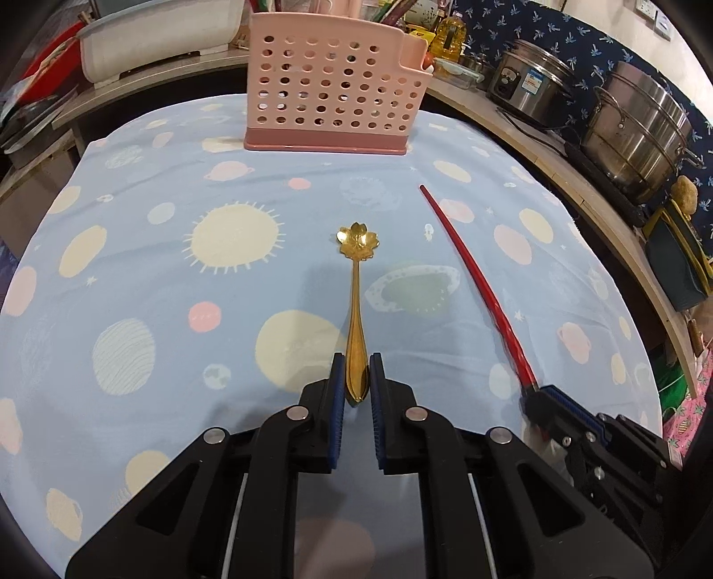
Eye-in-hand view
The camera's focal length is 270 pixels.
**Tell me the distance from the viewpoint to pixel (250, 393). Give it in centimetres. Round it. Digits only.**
12

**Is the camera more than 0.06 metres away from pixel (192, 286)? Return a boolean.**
true

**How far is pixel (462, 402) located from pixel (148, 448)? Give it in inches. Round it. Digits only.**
6

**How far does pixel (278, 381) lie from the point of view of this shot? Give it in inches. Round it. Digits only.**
5

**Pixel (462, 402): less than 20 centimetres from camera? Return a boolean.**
true

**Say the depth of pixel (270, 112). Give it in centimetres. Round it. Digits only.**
21

